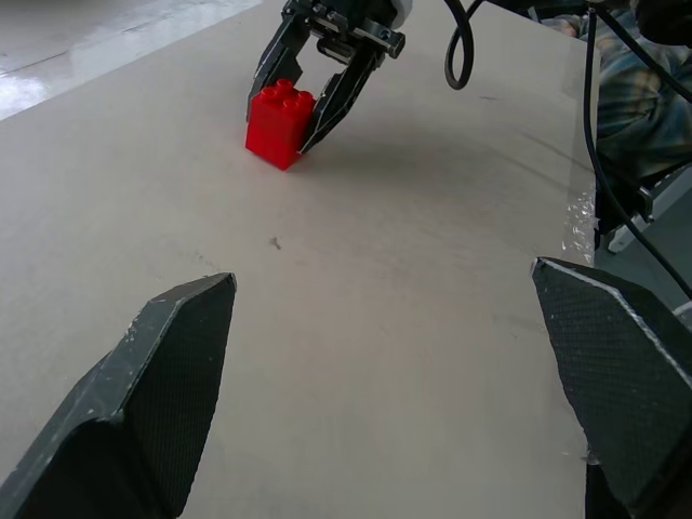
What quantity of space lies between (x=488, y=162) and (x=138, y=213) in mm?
248

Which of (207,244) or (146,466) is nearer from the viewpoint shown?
(146,466)

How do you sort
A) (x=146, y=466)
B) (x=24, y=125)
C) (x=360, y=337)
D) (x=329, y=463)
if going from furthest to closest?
(x=24, y=125)
(x=360, y=337)
(x=329, y=463)
(x=146, y=466)

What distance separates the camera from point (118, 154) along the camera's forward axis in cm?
24.3

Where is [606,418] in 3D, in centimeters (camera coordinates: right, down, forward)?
(4.5, 2.8, 7.4)

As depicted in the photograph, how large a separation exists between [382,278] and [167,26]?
11.64 inches

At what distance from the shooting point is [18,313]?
171 millimetres

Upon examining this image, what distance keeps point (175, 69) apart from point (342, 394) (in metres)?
0.270

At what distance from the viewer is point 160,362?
0.065m

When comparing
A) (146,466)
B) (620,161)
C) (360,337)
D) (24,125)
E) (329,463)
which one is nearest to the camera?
(146,466)

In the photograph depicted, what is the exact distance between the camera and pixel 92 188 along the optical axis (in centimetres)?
22.2

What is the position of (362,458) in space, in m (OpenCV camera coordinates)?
(0.006, 0.077, 0.166)

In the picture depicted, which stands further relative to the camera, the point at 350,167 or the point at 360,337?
the point at 350,167

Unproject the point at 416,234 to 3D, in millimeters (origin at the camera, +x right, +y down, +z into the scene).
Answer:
(42, -16, 257)

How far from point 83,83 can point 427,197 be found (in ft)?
0.789

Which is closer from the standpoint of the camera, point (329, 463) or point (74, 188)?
point (329, 463)

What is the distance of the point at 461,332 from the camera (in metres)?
0.217

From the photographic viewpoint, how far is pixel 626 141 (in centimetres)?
80.4

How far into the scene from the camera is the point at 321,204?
25.4cm

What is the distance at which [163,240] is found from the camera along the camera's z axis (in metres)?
0.211

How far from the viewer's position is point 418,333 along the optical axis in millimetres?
211

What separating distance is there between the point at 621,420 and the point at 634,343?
0.045 ft

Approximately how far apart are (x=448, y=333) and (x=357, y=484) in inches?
3.43
